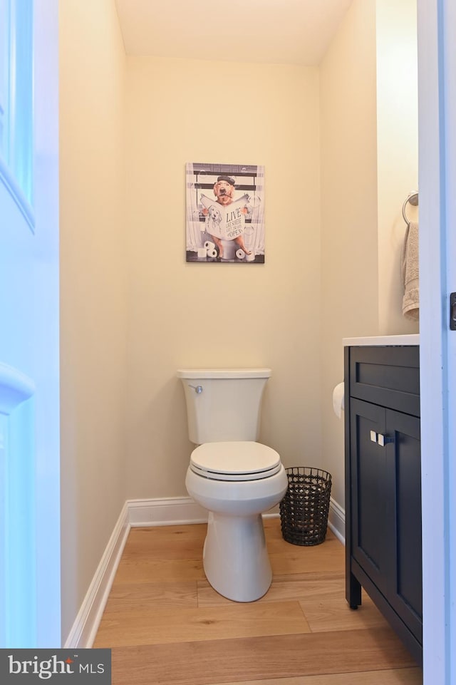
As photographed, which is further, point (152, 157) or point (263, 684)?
point (152, 157)

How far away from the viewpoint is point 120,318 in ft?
6.26

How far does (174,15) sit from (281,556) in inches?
97.9

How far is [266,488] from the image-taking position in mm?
1388

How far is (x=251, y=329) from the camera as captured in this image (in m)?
2.14

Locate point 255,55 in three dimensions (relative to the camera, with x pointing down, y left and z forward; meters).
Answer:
(-1.52, -0.15, 2.09)

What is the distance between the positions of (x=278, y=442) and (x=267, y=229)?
117 centimetres

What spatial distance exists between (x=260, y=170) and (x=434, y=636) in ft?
6.81

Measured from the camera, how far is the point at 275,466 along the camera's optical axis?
1457 millimetres

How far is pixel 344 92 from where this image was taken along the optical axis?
6.10ft

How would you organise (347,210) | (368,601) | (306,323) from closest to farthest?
(368,601), (347,210), (306,323)

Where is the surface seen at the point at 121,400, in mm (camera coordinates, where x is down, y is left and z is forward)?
(279, 516, 1911)

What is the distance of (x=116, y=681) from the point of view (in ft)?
3.49

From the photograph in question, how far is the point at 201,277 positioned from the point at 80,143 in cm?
100

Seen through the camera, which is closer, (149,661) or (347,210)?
(149,661)

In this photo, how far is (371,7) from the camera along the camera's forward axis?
1.60 metres

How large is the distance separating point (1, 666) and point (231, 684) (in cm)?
96

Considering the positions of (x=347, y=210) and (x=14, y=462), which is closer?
(x=14, y=462)

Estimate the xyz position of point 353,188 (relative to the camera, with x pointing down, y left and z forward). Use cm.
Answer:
(-69, -56, 178)

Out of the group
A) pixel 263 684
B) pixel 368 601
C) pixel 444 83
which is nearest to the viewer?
pixel 444 83

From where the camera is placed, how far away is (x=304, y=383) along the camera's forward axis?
218 centimetres

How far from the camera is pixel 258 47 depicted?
6.66ft

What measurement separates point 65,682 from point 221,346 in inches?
68.6
